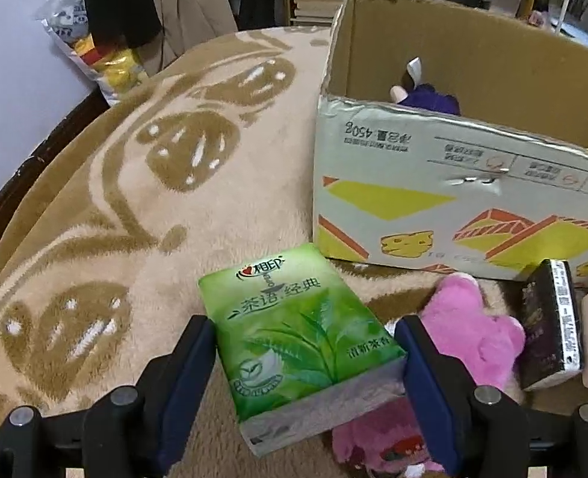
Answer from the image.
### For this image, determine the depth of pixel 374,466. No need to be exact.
0.14 meters.

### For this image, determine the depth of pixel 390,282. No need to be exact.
0.22 meters.

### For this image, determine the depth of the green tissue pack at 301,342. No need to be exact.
0.11 meters.

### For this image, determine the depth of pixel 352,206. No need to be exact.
0.18 meters.

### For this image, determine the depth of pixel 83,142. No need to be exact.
0.38 meters.

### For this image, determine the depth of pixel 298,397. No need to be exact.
0.09 meters.

